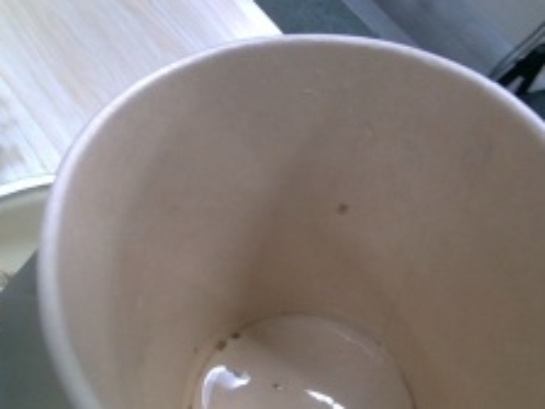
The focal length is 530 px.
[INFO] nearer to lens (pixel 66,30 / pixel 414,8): Pixel 66,30.
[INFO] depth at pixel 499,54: 1.876 metres.
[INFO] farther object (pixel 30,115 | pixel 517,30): Pixel 517,30.
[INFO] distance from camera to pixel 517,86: 1.021 metres.
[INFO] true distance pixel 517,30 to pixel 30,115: 1.439 metres.
